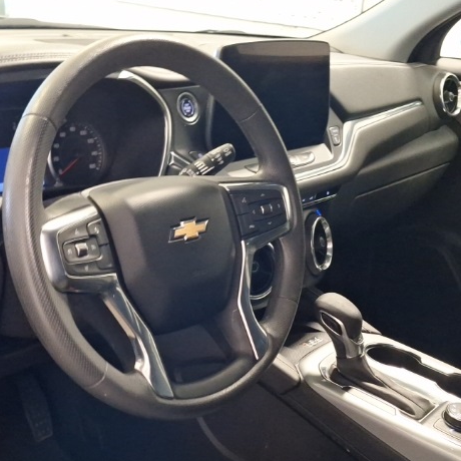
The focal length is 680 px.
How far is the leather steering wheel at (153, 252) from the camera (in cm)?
70.0
